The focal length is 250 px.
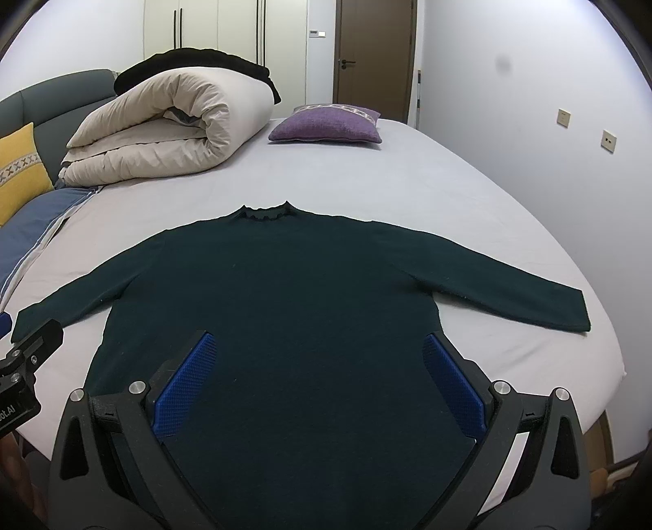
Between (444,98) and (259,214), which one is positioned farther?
(444,98)

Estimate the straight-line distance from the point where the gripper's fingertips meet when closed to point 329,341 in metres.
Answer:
0.148

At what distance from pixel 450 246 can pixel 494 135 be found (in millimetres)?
1523

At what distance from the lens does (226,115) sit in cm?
56.8

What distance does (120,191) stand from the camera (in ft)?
1.997

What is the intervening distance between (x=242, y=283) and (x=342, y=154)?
1.953 ft

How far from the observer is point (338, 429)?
192 millimetres

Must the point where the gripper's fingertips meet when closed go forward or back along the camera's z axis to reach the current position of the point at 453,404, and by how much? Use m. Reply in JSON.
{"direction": "back", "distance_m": 0.054}

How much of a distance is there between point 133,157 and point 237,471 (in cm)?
86.7

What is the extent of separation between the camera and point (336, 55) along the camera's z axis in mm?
1906

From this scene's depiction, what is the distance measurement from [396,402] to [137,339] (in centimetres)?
31.0

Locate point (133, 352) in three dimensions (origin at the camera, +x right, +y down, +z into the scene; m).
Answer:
(-0.228, 0.109, 0.233)

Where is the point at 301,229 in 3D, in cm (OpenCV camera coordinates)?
(-3.1, -5.7, 42.8)

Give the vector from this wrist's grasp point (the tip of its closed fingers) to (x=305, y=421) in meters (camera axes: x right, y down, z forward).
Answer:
(-0.014, 0.107, 0.068)

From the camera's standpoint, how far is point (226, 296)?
31.1 centimetres

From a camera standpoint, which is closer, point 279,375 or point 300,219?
point 279,375

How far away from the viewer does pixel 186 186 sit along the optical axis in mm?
598

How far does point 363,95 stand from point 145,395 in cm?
285.6

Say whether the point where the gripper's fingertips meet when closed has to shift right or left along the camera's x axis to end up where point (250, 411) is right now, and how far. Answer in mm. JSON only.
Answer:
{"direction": "left", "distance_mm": 65}

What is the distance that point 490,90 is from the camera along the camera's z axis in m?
1.129

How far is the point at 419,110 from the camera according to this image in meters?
2.229

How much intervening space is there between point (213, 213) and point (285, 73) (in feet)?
6.164

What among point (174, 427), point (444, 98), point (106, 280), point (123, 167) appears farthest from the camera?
point (444, 98)

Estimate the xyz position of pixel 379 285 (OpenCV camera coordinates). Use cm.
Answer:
(8.1, 3.0, 32.9)

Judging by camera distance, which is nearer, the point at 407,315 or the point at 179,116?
the point at 407,315

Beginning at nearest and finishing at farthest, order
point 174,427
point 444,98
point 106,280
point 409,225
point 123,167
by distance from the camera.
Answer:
point 174,427, point 106,280, point 409,225, point 123,167, point 444,98

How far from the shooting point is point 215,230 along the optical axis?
422mm
